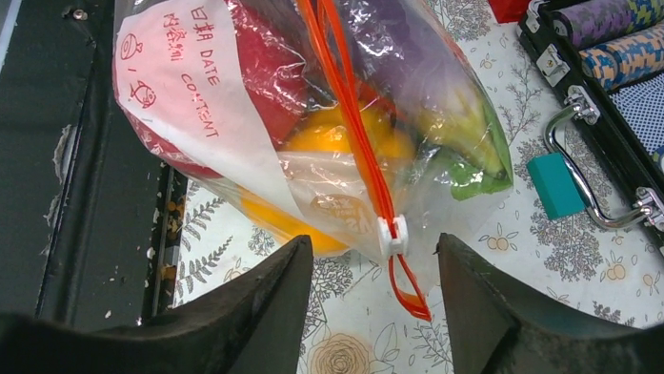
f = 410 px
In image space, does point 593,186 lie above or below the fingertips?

above

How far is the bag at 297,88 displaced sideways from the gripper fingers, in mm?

left by 27 mm

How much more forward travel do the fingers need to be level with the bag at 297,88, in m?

approx. 0.042 m

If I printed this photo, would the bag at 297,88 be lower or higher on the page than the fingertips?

higher

